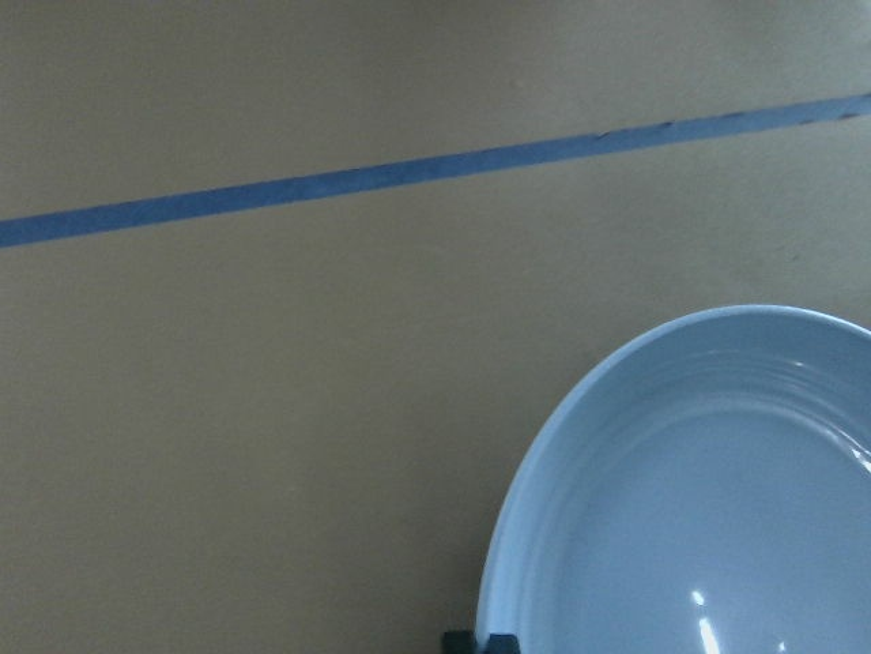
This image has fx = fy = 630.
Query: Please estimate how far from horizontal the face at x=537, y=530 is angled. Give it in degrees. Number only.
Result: 33
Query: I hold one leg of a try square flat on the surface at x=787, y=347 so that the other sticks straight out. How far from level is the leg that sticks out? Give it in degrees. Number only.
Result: 44
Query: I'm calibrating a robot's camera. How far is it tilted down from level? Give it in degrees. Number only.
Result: 69
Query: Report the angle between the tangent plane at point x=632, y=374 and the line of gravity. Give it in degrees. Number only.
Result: 45
